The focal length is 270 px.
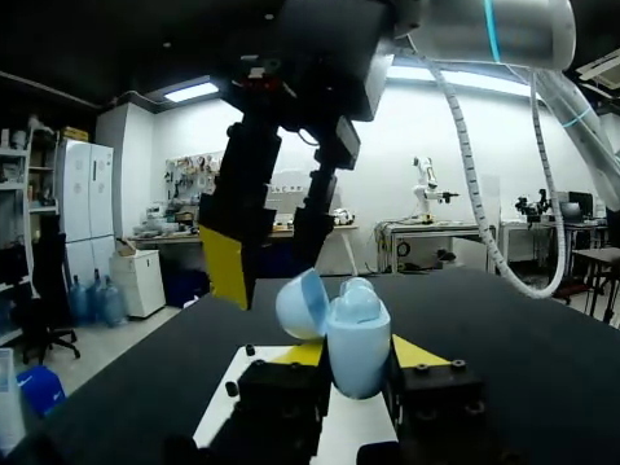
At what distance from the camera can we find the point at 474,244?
2.79 meters

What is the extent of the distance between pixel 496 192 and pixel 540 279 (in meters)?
1.34

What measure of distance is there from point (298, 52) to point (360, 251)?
9.786 feet

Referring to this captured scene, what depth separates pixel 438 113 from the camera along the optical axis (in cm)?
284.8

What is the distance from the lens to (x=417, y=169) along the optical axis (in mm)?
2905

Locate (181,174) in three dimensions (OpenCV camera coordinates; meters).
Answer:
(-1.729, -0.754, 3.296)

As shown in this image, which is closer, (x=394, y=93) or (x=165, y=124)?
(x=394, y=93)

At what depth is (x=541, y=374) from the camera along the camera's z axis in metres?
0.17

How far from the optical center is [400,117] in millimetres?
2926

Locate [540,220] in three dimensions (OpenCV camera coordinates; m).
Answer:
(2.436, -0.138, 2.157)

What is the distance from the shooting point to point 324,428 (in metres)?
0.17

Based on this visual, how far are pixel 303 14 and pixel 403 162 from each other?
308.9 cm

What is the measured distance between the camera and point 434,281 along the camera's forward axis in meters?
0.57

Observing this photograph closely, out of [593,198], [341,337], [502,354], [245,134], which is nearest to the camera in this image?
[341,337]

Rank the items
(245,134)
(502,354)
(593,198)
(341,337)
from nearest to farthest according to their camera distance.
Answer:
(341,337) → (245,134) → (502,354) → (593,198)

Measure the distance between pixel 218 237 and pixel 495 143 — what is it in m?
3.68

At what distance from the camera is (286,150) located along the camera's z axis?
122.74 inches

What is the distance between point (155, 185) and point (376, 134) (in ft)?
9.89

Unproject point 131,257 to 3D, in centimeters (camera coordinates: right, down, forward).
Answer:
(-171.8, 21.8, 218.4)

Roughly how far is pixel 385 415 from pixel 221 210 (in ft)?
0.64

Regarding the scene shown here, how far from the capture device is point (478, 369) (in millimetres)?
222

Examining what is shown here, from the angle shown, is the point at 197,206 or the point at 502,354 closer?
the point at 502,354
